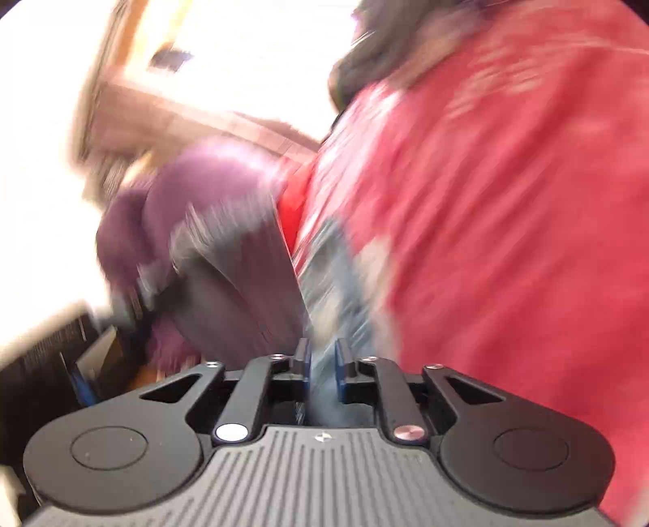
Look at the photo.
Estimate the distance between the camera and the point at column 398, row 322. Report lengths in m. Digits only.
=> 0.229
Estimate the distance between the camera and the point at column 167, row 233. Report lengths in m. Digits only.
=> 0.704
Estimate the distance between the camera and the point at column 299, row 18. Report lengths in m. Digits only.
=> 2.308
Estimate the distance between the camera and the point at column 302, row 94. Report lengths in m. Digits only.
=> 2.851
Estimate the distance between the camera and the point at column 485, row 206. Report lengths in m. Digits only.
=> 0.176
